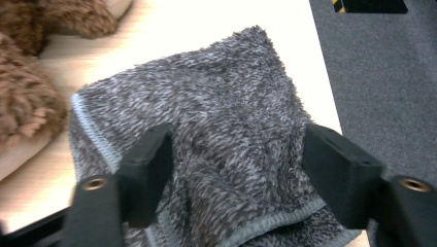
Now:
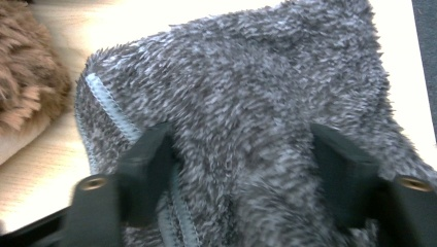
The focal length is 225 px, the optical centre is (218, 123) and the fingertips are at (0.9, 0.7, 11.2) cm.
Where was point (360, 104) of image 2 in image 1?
[280, 97]
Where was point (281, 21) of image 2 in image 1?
[210, 53]
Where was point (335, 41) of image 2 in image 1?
[252, 63]
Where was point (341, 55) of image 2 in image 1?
[258, 71]
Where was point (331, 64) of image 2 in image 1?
[253, 78]
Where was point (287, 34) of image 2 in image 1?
[216, 61]
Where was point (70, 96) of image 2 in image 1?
[66, 119]
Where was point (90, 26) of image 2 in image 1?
[80, 69]
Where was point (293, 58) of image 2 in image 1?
[226, 77]
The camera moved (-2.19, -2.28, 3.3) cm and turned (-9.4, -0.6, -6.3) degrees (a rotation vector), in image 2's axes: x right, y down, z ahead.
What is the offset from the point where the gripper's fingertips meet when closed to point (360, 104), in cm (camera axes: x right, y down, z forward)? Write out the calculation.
Same point in image 1: (280, 97)
Lens distortion: small
Without the rotation = (280, 97) rotated by (9.4, 0.6, 6.3) degrees = (289, 66)
Disparity in x = 289 - 360 = -71 px
Pixels from centre = 289 - 218 = 71 px
Depth = (focal length * move right - pixels from centre * move ahead) / disparity = (225 * (-2.19) - 71 * 3.3) / (-71) = (-492.75 - 234.3) / (-71) = -727.05 / (-71) = 10.2 cm
Right of the camera = (x - centre x) * depth / focal length = (360 - 218) * 10.2 / 225 = 6.4 cm
Down from the camera = (y - centre y) * depth / focal length = (104 - 123) * 10.2 / 225 = -0.9 cm
Offset = (right, down, depth) - fingertips = (6.4, -0.9, 10.2) - (0.9, 0.7, 11.2) = (5.5, -1.6, -1.0) cm
Is that point where the fingertips would close? no
